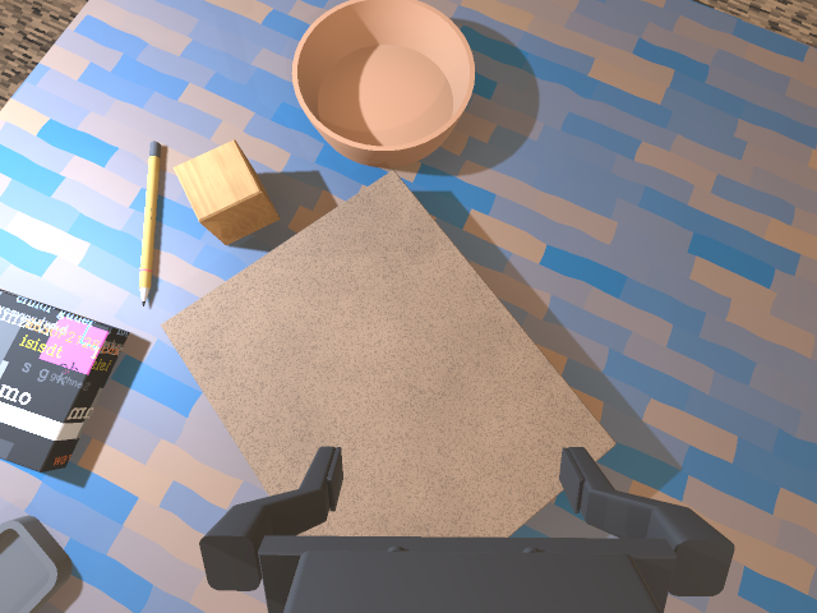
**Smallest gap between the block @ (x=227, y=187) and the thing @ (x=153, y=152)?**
3.6 centimetres

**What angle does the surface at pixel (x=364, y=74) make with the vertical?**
90°

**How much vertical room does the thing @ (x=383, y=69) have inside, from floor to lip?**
3.8 centimetres

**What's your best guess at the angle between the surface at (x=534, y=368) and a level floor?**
0°

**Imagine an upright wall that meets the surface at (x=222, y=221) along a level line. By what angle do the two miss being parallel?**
0°

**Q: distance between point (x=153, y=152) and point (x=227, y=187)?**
10.7 centimetres

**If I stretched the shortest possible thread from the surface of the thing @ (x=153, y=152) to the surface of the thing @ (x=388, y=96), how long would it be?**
12.8 centimetres

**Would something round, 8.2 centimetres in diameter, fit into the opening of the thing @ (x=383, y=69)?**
yes

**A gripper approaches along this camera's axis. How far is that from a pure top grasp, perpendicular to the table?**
13°

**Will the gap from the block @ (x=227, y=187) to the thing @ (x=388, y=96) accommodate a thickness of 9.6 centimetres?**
no

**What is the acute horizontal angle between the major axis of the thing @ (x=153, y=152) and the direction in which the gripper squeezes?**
87°

